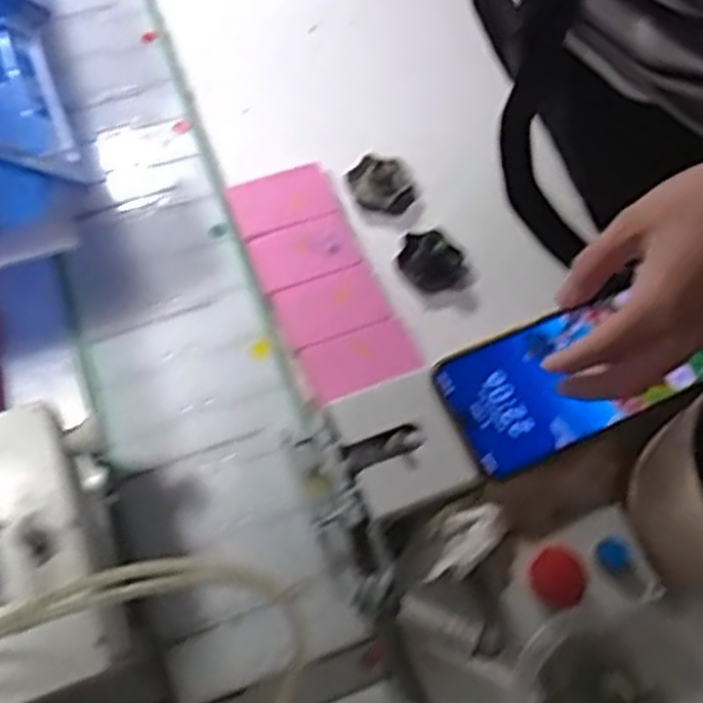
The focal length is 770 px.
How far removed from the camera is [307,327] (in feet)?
1.623

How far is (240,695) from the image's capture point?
42.7 cm

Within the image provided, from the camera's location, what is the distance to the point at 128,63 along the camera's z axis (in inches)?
22.85

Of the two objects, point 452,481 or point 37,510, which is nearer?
point 37,510

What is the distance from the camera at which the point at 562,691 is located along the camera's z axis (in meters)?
0.432

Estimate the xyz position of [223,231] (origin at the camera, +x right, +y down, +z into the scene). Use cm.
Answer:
(-9.0, -8.5, 53.0)

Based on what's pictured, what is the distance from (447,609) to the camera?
0.428 meters

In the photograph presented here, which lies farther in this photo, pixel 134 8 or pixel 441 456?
pixel 134 8

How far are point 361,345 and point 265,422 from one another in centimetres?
7.8

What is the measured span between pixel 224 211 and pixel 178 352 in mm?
109

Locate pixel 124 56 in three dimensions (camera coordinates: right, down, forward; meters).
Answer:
(-0.180, -0.233, 0.583)

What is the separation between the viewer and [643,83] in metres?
0.374

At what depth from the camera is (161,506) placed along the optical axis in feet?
1.489

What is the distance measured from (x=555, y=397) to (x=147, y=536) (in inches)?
9.76

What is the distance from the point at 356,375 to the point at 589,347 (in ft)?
0.537

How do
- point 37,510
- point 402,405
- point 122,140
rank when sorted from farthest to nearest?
point 122,140
point 402,405
point 37,510

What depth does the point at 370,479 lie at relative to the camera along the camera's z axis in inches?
17.49

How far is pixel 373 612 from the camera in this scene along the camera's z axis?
420mm

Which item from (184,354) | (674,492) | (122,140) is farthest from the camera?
(122,140)

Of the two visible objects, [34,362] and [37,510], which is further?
[34,362]

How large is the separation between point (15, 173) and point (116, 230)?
0.522 ft

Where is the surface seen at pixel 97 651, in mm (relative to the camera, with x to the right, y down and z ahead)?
(-109, 127, 331)

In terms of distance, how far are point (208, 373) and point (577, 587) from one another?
9.73 inches
